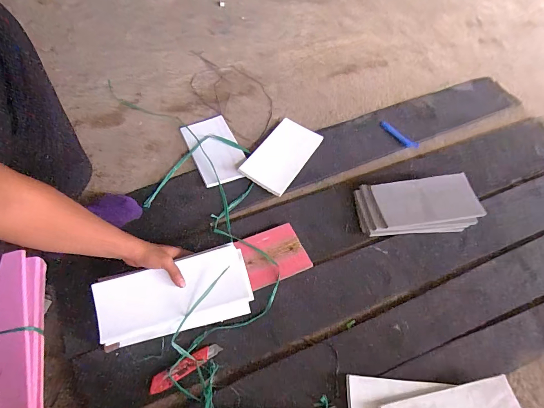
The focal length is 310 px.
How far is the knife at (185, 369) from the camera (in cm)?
65.6
